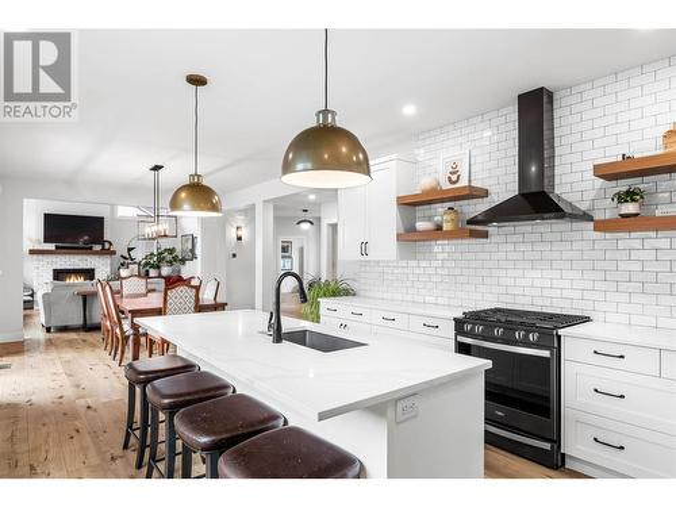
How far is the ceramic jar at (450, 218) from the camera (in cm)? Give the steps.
Edges: (450, 206), (450, 230)
Physical size: about 22.2 cm
Size in pixels = 230 - 206 = 24 px
Focal length: about 430 px
Depth = focal length * physical size / size in pixels = 430 * 22.2 / 24 = 397.8 cm
